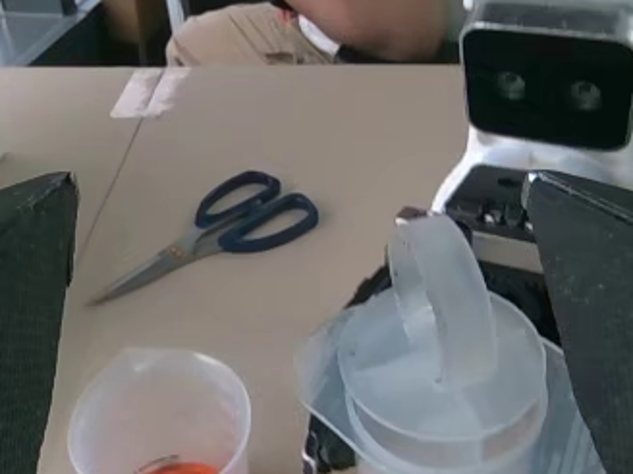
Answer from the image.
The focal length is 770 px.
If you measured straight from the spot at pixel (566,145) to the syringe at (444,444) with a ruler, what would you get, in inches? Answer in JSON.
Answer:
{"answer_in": 3.5}
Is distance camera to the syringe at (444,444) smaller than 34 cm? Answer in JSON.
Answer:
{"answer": true}
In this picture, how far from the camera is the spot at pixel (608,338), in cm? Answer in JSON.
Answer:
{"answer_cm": 8.6}
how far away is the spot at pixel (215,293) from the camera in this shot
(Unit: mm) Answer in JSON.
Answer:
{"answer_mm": 504}
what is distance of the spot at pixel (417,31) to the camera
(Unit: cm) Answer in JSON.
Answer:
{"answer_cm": 86.9}
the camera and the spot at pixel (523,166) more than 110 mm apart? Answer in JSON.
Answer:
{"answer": true}
